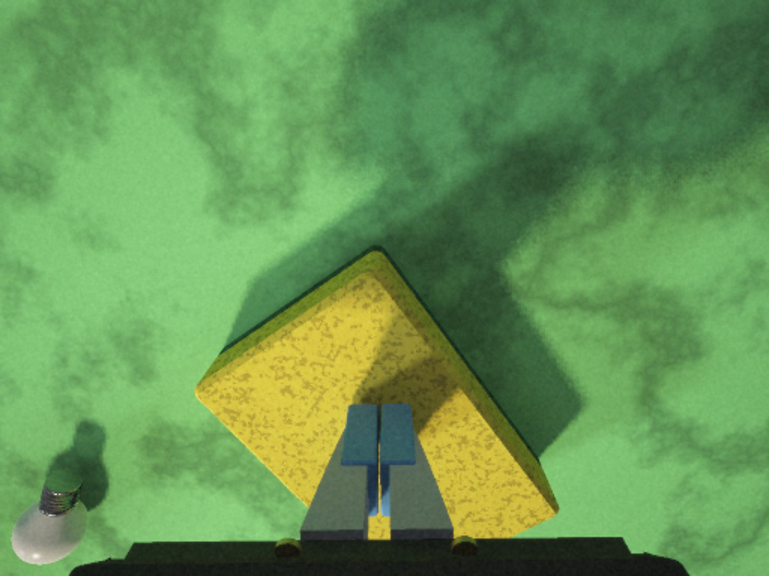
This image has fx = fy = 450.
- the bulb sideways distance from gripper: 11.9 cm to the left
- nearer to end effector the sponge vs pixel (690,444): the sponge
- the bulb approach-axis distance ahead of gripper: 1.1 cm
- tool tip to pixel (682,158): 12.1 cm
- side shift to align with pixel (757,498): 15.0 cm to the right
